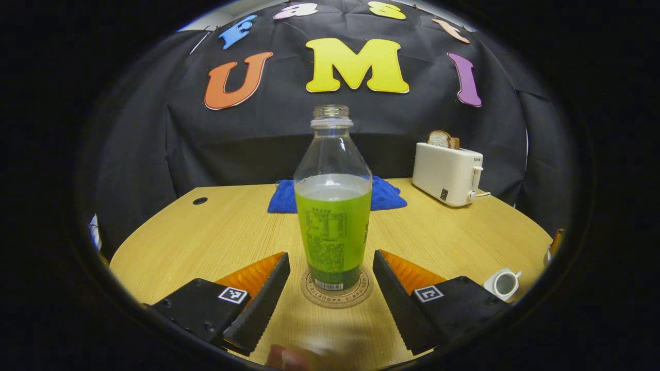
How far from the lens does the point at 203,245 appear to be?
0.21 metres

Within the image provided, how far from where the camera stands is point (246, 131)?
1.456 ft

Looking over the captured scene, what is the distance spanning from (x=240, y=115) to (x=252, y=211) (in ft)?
1.19

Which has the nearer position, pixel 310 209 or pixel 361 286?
pixel 310 209

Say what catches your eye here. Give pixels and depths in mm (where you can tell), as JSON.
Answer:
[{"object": "water bottle", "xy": [333, 226]}, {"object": "wooden table", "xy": [206, 242], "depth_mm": 216}, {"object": "blue cloth", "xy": [383, 190], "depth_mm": 405}, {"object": "round coaster", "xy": [361, 294], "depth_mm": 139}, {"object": "white toaster", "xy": [447, 172], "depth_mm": 310}, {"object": "white teapot", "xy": [502, 283]}]

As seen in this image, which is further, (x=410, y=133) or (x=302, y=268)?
(x=410, y=133)

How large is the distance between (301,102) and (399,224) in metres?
0.45

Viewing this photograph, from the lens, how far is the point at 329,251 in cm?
11.4

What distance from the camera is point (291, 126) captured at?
443mm

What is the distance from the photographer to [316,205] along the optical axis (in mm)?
101

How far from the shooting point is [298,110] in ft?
1.41

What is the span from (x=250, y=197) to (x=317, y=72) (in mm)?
472

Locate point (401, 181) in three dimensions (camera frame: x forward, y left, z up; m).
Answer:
(0.500, -0.236, 0.025)

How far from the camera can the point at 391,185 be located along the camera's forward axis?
43.8cm

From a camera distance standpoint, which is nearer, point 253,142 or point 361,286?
point 361,286

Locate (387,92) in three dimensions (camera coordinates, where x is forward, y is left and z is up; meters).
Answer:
(0.398, -0.178, 0.333)

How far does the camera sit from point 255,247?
0.730 ft

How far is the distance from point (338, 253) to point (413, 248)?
0.17m
